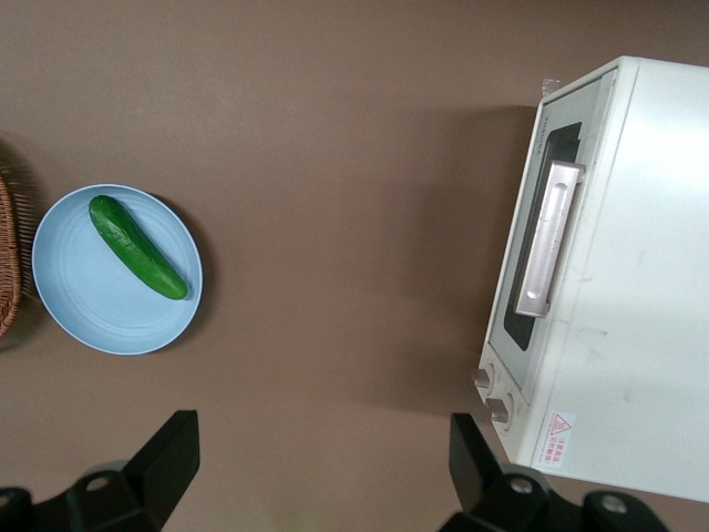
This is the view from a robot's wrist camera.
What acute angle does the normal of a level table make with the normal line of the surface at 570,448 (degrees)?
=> Roughly 0°
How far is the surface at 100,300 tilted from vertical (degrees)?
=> Roughly 89°
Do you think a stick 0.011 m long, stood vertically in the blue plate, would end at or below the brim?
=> Yes
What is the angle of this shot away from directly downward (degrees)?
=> Roughly 10°
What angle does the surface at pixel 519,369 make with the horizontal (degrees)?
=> Roughly 87°
